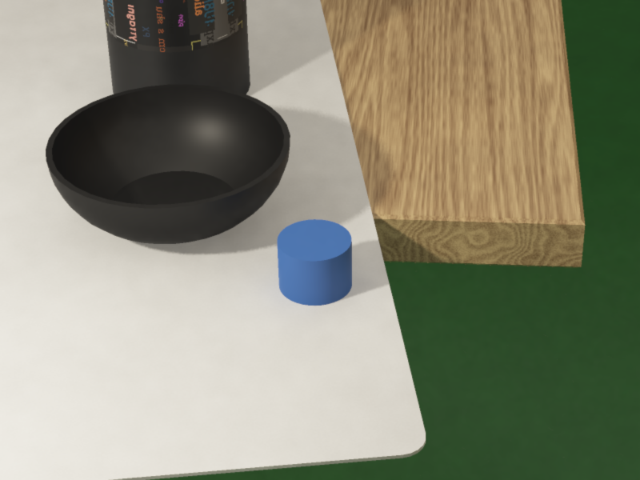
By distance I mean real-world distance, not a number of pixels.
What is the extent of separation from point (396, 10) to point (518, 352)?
110.6cm

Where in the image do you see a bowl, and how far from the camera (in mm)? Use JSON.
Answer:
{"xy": [169, 161], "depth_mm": 773}

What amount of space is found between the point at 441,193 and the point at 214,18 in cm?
15.1

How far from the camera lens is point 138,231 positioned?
0.692 metres

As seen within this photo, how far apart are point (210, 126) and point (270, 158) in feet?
0.147

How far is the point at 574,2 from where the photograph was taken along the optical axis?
9.302ft

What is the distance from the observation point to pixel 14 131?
0.816m

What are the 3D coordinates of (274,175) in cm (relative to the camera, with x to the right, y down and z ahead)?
(-2.1, -2.9, 70.6)

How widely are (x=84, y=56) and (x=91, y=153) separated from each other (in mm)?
145

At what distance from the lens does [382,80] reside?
85.9 centimetres

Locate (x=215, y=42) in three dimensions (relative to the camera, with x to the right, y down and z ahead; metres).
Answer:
(-0.054, -0.103, 0.806)

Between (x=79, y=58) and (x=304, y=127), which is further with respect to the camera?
(x=79, y=58)

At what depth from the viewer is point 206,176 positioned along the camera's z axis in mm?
767

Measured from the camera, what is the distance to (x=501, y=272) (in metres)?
2.128

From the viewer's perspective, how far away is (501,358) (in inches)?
77.64

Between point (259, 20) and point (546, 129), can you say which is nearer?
point (546, 129)

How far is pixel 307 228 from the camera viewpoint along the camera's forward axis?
69.0 cm

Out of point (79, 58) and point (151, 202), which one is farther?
point (79, 58)
